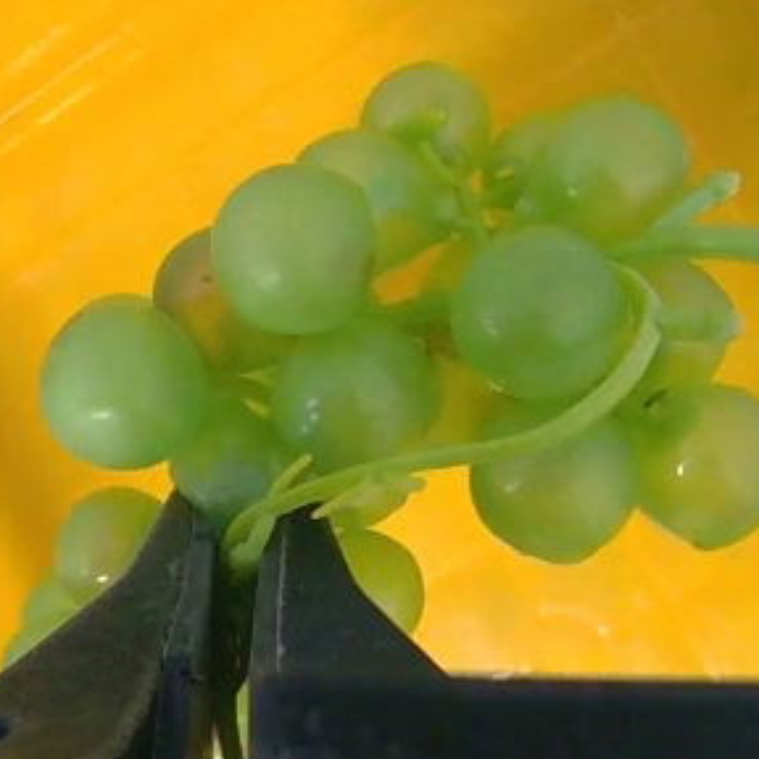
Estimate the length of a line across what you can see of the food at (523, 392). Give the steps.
Real span: about 6.9 cm
Edges: (216, 217), (756, 526)
Apparent span = sqrt((756 - 216)^2 + (526 - 217)^2) = 622 px
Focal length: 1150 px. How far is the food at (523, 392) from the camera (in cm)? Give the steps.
Depth = focal length * real span / apparent span = 1150 * 6.9 / 622 = 12.8 cm
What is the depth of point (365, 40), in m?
0.25
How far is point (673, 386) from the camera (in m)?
0.13
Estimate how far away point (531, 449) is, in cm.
11.7
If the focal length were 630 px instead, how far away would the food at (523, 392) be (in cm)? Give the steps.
Depth = focal length * real span / apparent span = 630 * 6.9 / 622 = 7.0 cm
